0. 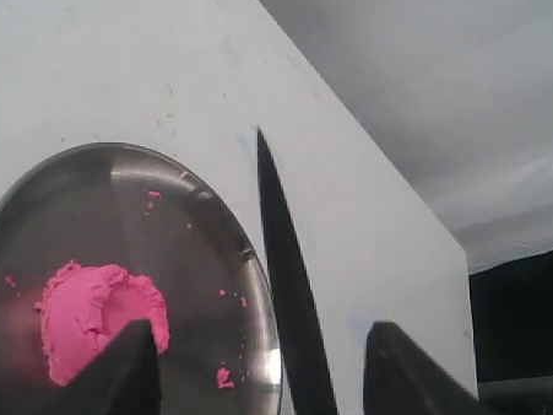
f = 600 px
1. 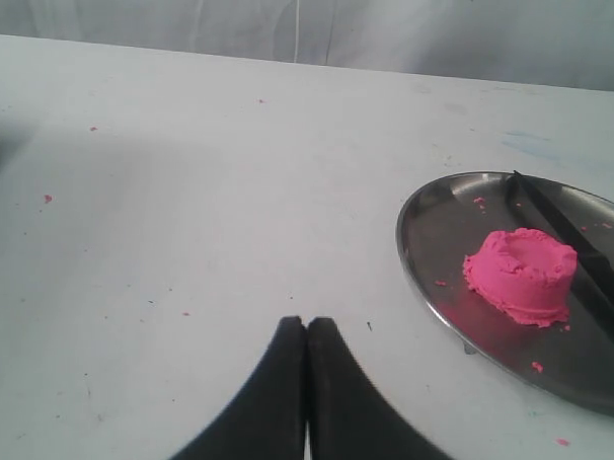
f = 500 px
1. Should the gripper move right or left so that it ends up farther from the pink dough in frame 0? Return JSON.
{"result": "right"}
